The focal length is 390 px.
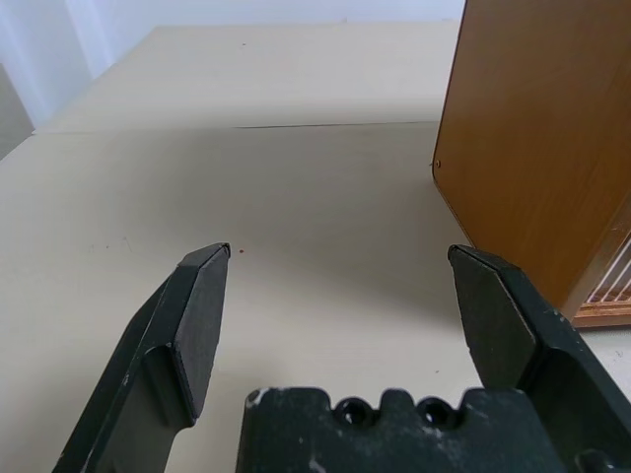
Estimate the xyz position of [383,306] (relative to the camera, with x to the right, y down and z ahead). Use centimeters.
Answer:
(3.2, 3.3, 18.6)

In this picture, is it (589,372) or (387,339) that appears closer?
(589,372)

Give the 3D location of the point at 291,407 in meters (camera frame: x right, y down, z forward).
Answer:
(-0.004, 0.027, 0.061)

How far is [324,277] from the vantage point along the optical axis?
204 millimetres

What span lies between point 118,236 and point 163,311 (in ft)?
0.641

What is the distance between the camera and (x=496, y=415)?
60 millimetres

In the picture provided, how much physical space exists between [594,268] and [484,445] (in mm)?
123

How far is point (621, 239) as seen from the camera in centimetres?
13.6

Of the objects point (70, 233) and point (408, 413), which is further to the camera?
point (70, 233)

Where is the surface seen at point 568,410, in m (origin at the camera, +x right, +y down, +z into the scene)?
(0.044, 0.030, 0.066)

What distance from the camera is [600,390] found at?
0.061m

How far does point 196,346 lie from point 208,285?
0.015 meters

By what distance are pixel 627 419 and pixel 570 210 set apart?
11.0 centimetres

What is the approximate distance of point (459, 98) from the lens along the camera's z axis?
0.767ft

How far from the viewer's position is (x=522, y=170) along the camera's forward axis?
6.94 inches

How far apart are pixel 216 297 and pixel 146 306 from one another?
0.022 meters

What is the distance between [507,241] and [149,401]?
0.182 meters

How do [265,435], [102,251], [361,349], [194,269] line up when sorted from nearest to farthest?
[265,435] → [194,269] → [361,349] → [102,251]

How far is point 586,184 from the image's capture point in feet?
0.459

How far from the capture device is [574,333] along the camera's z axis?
69 millimetres

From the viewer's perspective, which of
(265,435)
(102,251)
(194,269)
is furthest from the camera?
(102,251)

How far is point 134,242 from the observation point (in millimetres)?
236

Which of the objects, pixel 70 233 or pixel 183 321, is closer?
pixel 183 321
